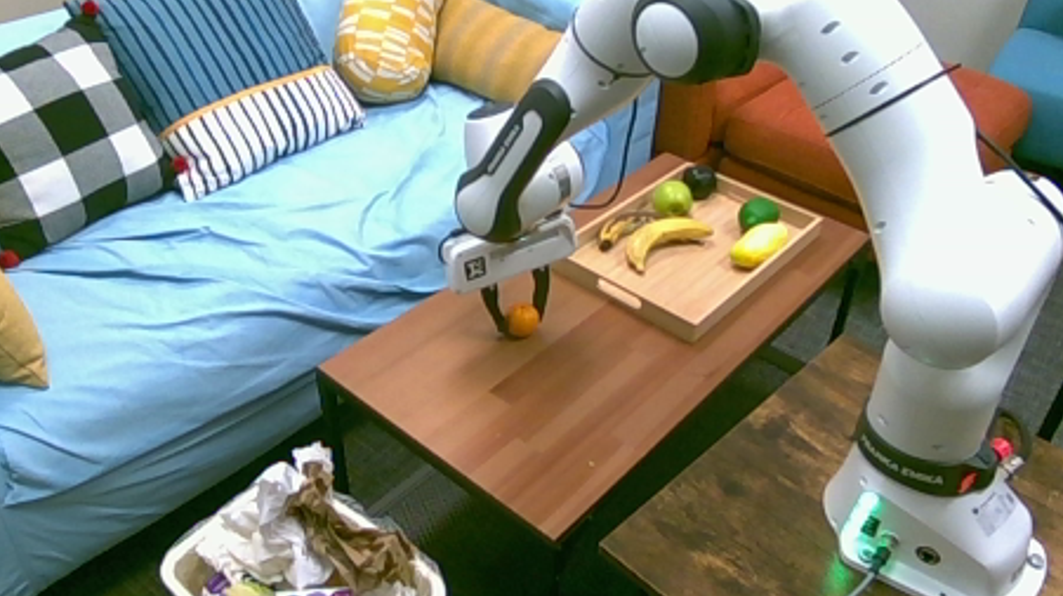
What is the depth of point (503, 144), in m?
1.076
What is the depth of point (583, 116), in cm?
101.9
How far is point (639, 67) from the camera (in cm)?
97.4
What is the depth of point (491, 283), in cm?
133.6
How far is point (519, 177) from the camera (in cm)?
107.8
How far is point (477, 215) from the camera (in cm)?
113.6
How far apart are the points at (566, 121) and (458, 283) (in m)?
0.371
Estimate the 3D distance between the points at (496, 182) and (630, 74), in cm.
21.3
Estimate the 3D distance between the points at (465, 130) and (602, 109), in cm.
26.3
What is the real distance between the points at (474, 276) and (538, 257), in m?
0.100
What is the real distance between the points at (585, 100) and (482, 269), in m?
0.381
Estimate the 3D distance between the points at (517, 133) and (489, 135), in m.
0.162
